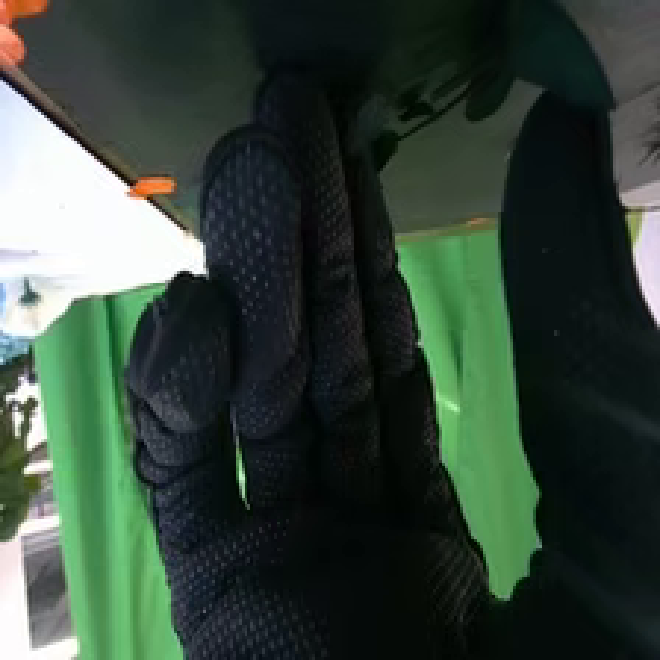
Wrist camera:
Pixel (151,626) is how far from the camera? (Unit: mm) approximately 1222 mm
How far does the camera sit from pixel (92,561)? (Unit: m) approximately 1.171 m
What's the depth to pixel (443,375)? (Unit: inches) approximately 53.9 in
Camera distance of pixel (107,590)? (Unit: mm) approximately 1184 mm
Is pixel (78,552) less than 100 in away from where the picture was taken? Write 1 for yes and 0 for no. 1
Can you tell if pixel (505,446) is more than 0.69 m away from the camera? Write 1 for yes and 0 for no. 1
